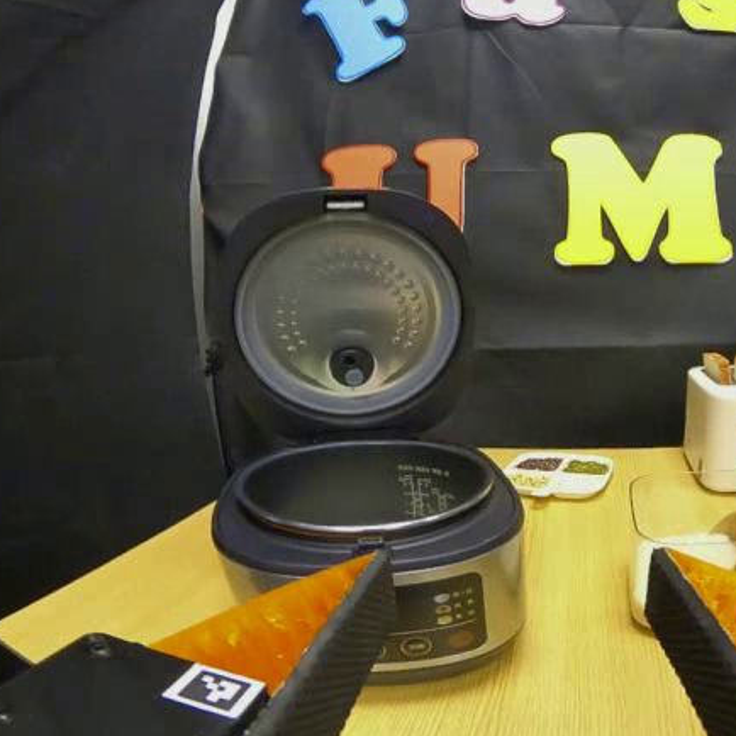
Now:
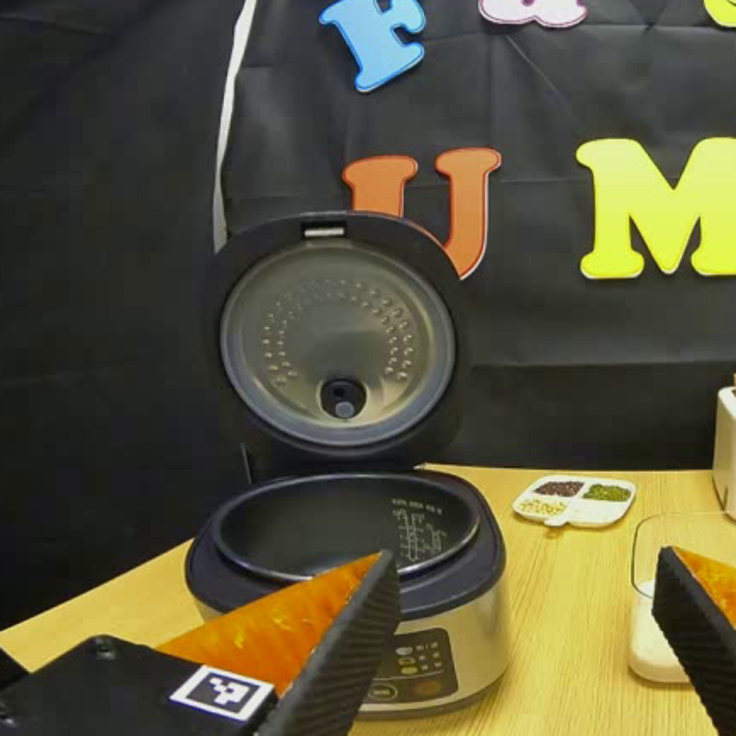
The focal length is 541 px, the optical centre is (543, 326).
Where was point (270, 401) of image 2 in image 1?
[280, 371]
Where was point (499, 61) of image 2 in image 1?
[478, 56]
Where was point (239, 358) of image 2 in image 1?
[252, 328]
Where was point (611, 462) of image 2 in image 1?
[586, 439]
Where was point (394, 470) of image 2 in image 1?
[398, 437]
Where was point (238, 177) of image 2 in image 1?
[216, 163]
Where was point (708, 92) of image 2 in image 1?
[677, 91]
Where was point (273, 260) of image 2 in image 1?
[292, 232]
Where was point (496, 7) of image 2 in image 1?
[477, 4]
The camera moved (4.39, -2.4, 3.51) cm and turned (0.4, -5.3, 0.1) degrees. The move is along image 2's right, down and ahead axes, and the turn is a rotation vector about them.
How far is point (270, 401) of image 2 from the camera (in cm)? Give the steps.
Same point in image 1: (280, 371)
Lens distortion: too large to triangulate
Depth by eye ≈ 41.5 cm
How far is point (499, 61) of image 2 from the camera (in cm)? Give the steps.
Same point in image 1: (478, 56)
Lens distortion: too large to triangulate
Depth by eye ≈ 93.2 cm
